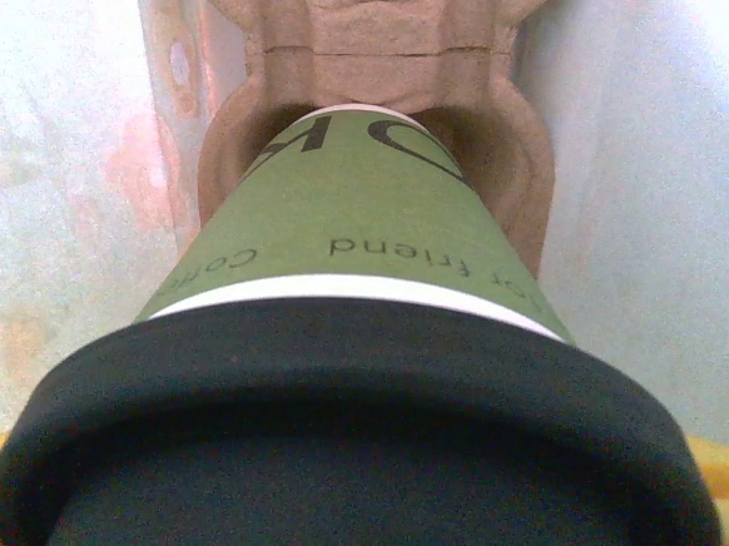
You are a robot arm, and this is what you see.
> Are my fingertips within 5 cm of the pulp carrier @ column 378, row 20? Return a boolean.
False
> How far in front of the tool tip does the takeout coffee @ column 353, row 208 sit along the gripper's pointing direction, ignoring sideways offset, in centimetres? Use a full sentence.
The axial distance from the jaws to the takeout coffee @ column 353, row 208 is 0.7 cm.
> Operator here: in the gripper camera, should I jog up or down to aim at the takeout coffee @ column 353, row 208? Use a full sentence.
Going by the hand-eye camera, the hand must shift toward the takeout coffee @ column 353, row 208 up.
